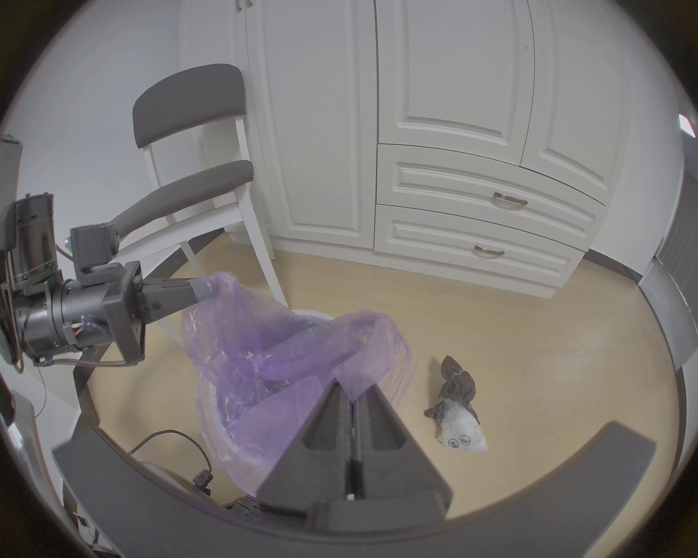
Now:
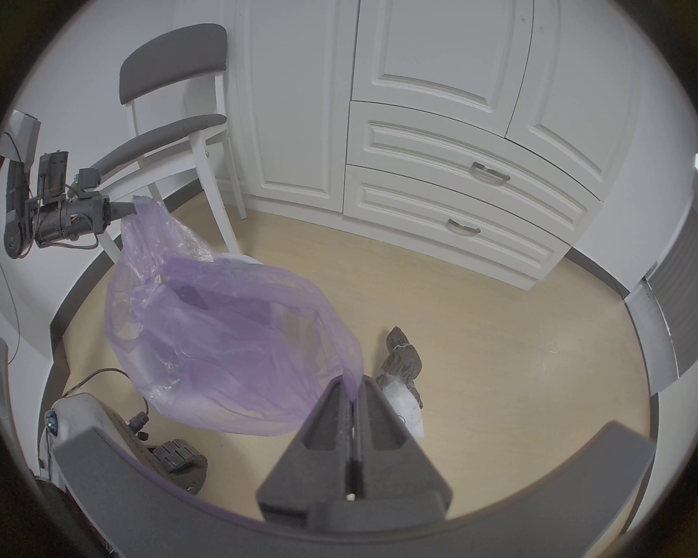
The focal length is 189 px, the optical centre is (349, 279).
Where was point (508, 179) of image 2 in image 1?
[526, 203]
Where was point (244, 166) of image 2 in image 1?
[271, 210]
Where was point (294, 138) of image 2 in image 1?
[322, 182]
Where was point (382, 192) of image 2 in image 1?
[412, 227]
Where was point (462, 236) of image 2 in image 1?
[488, 259]
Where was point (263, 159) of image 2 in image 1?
[291, 202]
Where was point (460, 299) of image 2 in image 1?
[493, 319]
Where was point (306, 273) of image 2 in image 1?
[348, 311]
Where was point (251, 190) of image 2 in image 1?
[279, 232]
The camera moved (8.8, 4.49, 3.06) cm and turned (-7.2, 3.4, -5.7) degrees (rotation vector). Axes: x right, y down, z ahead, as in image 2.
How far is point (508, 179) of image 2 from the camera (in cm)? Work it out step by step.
In image 1: (526, 203)
Lens distortion: too large to triangulate
Estimated depth ≈ 36.5 cm
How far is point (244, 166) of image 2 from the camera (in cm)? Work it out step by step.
In image 1: (271, 210)
Lens distortion: too large to triangulate
Estimated depth ≈ 62.2 cm
